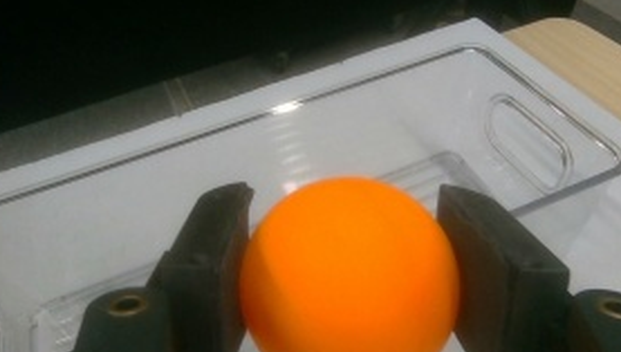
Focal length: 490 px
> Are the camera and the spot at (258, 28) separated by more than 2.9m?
no
